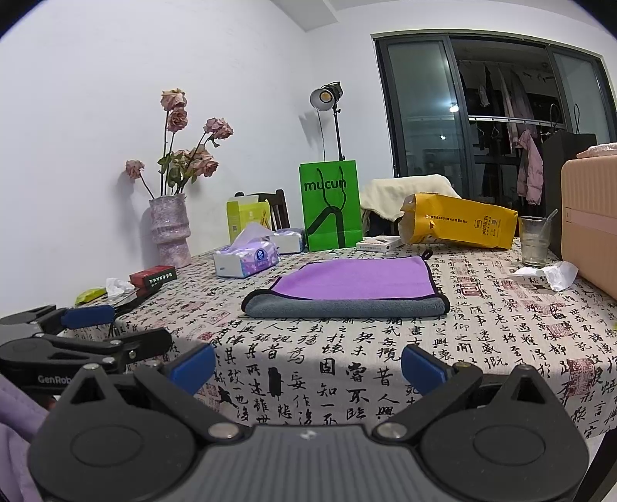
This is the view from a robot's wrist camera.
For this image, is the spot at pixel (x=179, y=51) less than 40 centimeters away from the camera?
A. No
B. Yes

A. No

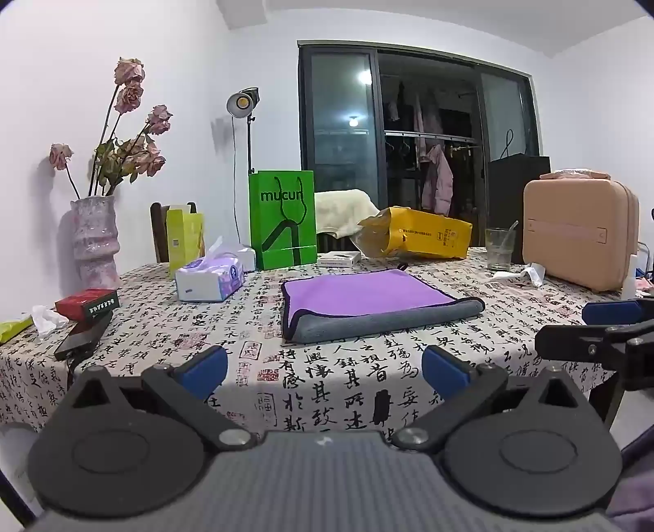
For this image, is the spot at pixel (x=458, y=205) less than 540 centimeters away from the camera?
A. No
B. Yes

B. Yes

